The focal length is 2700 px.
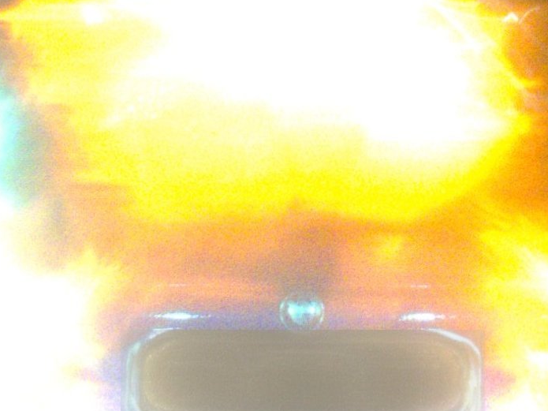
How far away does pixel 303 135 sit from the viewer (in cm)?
528

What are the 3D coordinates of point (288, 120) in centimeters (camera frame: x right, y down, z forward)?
(3, -17, 530)

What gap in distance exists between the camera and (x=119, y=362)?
5.30 metres

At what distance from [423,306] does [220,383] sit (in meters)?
0.42

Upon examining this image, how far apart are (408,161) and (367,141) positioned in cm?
10

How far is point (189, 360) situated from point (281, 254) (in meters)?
0.27

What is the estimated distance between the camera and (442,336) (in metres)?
5.28

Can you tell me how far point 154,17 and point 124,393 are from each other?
767 millimetres

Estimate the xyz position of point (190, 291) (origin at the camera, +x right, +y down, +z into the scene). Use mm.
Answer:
(-162, 167, 5280)

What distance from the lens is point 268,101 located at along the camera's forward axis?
537 centimetres

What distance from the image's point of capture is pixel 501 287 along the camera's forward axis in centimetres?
525

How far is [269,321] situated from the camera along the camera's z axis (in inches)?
208

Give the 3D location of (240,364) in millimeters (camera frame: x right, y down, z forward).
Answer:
(-67, 308, 5296)

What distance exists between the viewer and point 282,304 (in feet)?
17.4

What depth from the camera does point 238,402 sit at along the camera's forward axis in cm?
527

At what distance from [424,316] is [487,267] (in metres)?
0.16

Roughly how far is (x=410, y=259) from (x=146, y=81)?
0.62m

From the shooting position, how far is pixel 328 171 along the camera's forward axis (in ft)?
17.4
